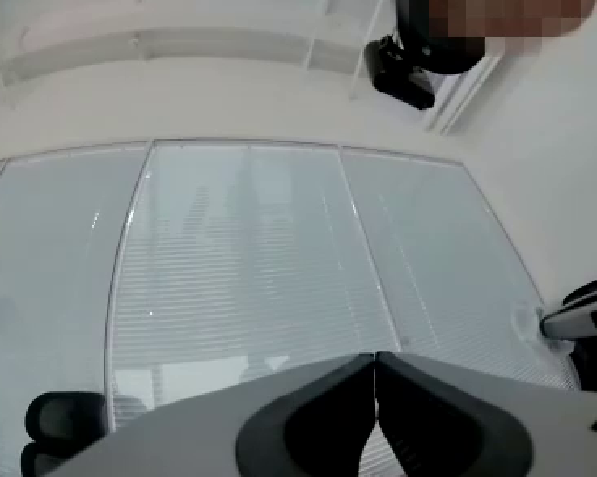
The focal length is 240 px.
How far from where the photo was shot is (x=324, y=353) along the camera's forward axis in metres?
0.865

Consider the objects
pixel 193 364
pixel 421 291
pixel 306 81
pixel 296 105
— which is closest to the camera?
pixel 193 364

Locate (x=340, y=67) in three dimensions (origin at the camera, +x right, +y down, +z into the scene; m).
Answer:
(0.304, -1.616, 2.021)

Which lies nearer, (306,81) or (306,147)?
(306,147)

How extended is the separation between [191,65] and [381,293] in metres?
2.241

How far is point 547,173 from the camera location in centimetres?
106.7

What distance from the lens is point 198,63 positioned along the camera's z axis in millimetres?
1841

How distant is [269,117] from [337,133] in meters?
0.459

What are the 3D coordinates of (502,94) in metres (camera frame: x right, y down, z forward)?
(1.617, -1.274, 1.400)

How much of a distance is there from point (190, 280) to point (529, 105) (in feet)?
7.901

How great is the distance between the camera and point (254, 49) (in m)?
1.876

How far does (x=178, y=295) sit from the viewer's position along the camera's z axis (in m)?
0.928

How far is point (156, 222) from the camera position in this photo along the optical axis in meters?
1.074

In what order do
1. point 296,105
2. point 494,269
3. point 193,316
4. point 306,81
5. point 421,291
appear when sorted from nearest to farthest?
point 193,316, point 421,291, point 494,269, point 296,105, point 306,81

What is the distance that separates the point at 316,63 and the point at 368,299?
211.9cm

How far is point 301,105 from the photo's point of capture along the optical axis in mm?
1683

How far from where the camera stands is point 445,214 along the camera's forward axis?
4.335 feet

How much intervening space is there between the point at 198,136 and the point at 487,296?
73.13 inches

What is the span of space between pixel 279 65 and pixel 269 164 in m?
1.302

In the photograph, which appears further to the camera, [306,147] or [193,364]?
[306,147]

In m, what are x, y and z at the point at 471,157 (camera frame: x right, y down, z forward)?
(1.479, -0.748, 1.726)

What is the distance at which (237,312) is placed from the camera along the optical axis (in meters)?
0.921

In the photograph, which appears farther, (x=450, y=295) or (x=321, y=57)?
(x=321, y=57)
